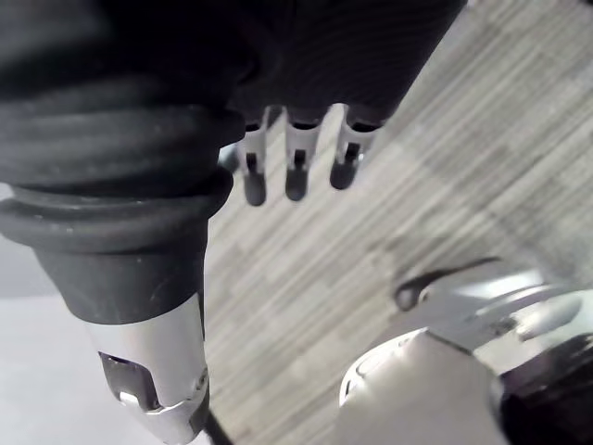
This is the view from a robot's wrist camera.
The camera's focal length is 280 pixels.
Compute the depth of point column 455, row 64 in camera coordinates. Depth: 53.4 cm.
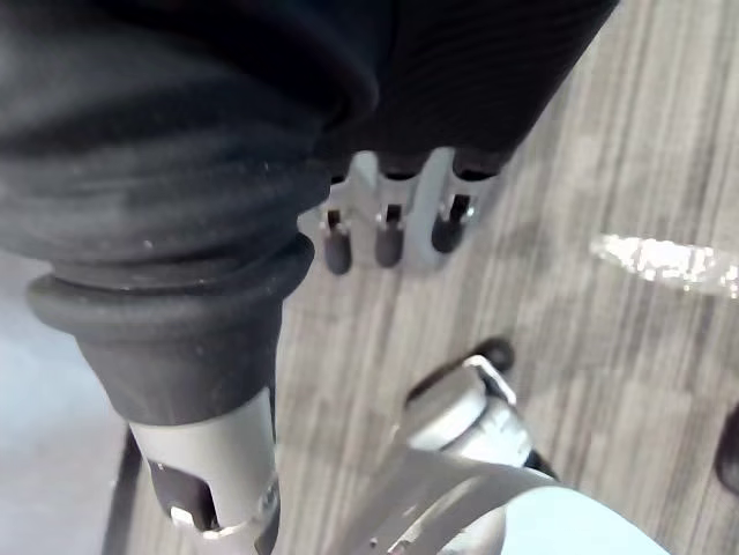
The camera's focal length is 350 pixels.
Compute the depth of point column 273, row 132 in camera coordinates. Depth: 5.5 cm.
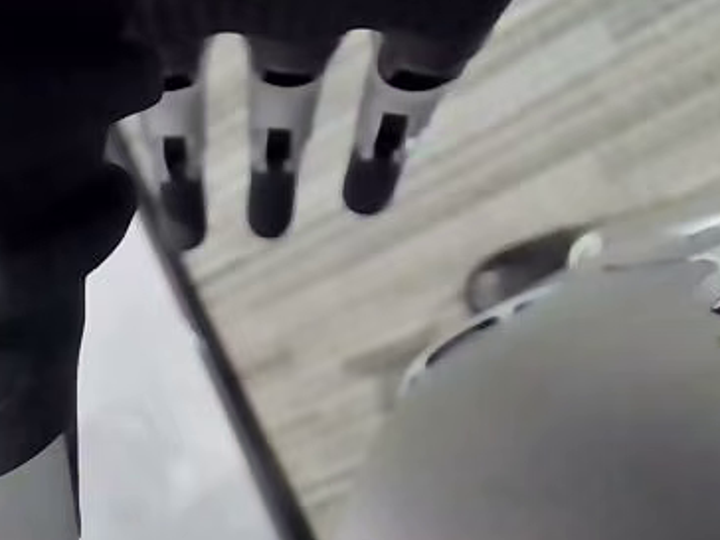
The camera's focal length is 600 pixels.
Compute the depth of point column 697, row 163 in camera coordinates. Depth: 55.1 cm.
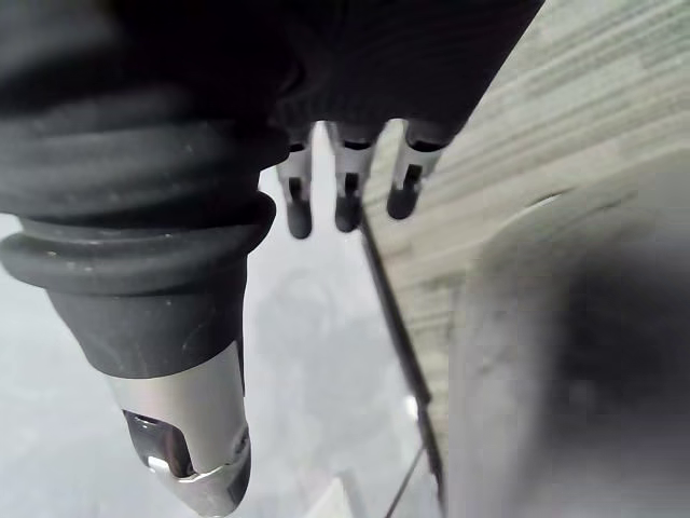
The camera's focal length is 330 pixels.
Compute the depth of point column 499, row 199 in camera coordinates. Depth: 53.8 cm.
